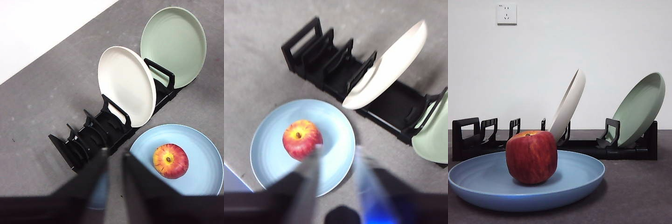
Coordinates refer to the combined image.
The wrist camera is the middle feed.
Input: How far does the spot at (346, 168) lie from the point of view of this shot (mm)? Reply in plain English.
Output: About 385 mm.
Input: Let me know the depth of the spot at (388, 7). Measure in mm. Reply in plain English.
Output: About 615 mm.
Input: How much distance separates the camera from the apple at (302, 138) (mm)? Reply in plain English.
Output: Approximately 364 mm.
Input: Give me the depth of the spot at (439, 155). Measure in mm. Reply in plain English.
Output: Depth: 328 mm.
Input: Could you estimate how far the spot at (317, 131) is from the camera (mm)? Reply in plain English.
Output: Roughly 380 mm from the viewpoint.
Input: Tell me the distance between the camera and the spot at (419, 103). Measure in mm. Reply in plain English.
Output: I'd say 452 mm.
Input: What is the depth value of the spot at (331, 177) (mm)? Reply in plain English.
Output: About 392 mm.
